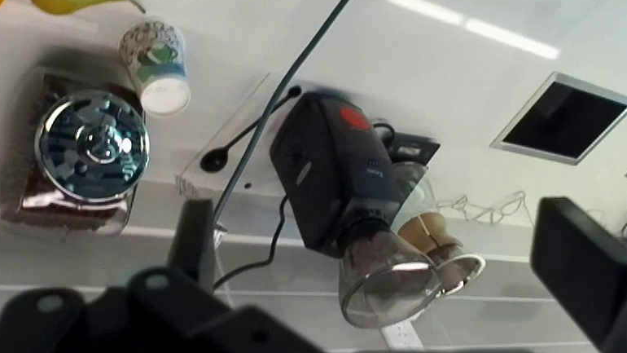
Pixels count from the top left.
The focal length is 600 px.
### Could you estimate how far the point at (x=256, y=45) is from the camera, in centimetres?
82.8 cm

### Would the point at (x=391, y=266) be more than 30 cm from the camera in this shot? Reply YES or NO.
YES

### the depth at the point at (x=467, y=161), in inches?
47.8 in

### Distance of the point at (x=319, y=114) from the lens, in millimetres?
886 mm

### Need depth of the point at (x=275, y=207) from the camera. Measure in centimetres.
106.8 cm

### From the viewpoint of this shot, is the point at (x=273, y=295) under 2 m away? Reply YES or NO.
YES

